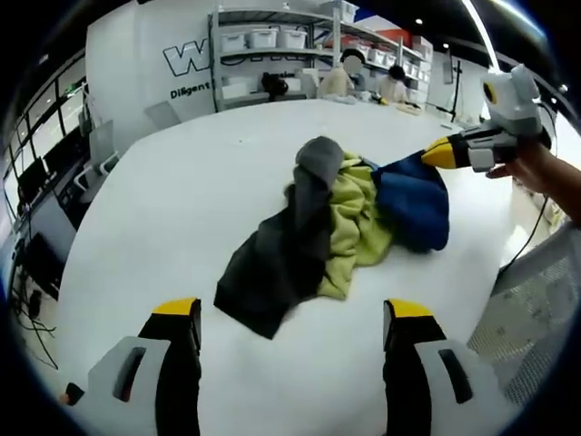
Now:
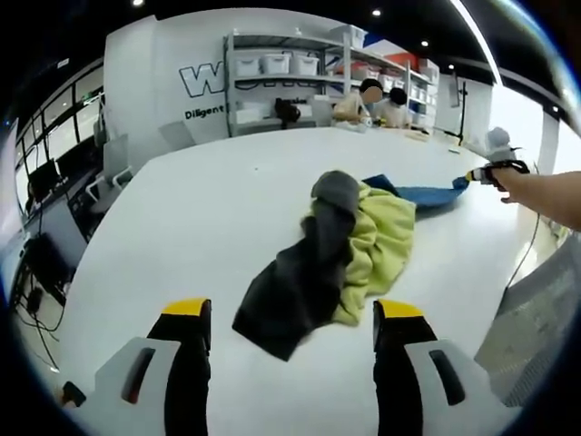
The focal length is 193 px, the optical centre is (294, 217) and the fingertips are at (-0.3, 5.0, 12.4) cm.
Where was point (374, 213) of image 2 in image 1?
[359, 179]
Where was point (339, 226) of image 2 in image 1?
[314, 195]
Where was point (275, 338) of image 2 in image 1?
[258, 314]
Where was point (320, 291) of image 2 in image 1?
[303, 262]
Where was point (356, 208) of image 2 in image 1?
[337, 174]
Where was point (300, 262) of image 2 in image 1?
[281, 231]
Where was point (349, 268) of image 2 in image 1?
[334, 237]
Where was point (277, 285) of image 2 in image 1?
[259, 257]
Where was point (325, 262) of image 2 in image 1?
[301, 233]
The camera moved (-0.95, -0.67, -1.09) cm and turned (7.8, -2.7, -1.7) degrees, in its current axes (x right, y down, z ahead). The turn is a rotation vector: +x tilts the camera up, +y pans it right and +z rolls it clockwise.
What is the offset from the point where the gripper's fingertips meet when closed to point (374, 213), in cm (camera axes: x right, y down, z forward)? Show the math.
Match in image 1: (359, 179)
Lens distortion: small
With the camera's turn undone = (359, 179) rotated by (-7.8, 2.7, 1.7) degrees = (369, 207)
Shift in y = 207 - 213 = -6 px, too small to triangulate
Depth ≈ 24.9 cm
Right of the camera ≈ 11.0 cm
Down from the camera ≈ -0.6 cm
Offset = (right, down, depth) - fingertips = (11.0, -0.6, 24.9) - (-0.3, 5.0, 12.4) = (11.3, -5.6, 12.5) cm
Between the fingers? no
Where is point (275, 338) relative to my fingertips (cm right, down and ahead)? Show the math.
Match in image 1: (258, 314)
Lens distortion: large, but it mostly cancels out here
With the camera's turn undone = (258, 314) rotated by (-7.8, 2.7, 1.7) degrees = (261, 347)
Shift in x = 261 - 275 = -14 px
Pixels from centre = 261 - 294 = -33 px
Depth = (focal length * move right - pixels from centre * move ahead) / shift = (193 * (-0.95) - (-33) * (-1.09)) / (-14) = (-183.35 - 35.97) / (-14) = -219.32 / (-14) = 15.7 cm
Right of the camera ≈ -1.8 cm
Down from the camera ≈ 11.5 cm
Offset = (right, down, depth) - fingertips = (-1.8, 11.5, 15.7) - (-0.3, 5.0, 12.4) = (-1.5, 6.5, 3.3) cm
Between the fingers? no
